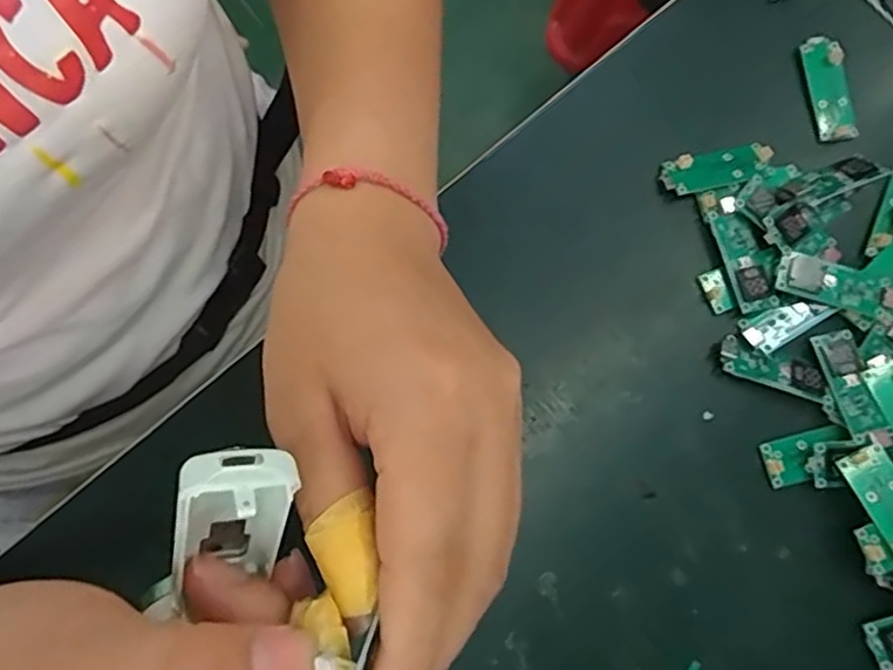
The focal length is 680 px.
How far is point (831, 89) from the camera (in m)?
0.32
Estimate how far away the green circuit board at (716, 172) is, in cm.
30.9
